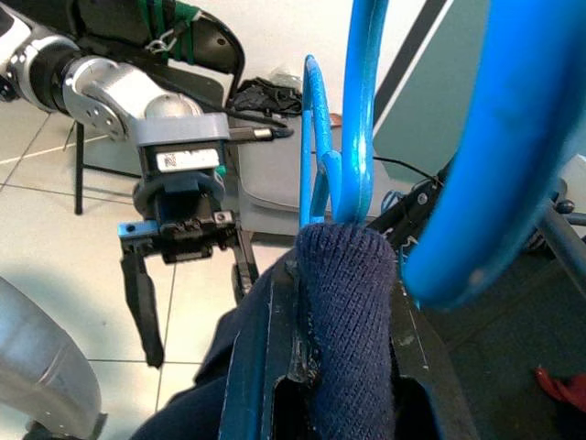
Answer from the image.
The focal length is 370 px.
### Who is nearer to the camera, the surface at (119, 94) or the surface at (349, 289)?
the surface at (349, 289)

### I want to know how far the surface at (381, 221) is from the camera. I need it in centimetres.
41.2 centimeters

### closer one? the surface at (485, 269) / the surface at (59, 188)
the surface at (485, 269)

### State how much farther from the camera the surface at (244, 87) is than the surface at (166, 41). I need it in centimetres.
31.1 centimeters

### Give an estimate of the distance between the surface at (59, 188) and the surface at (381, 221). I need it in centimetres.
109.1 centimeters

